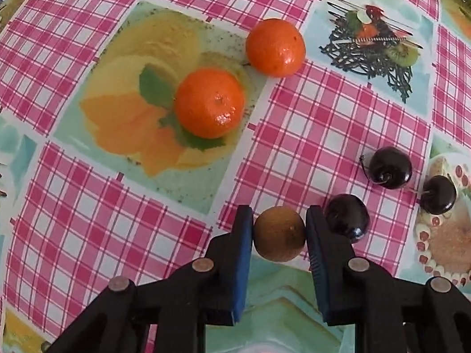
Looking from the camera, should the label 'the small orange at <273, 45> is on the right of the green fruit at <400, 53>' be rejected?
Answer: Yes.
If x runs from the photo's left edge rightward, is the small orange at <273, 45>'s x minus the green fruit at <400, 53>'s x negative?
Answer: Yes.
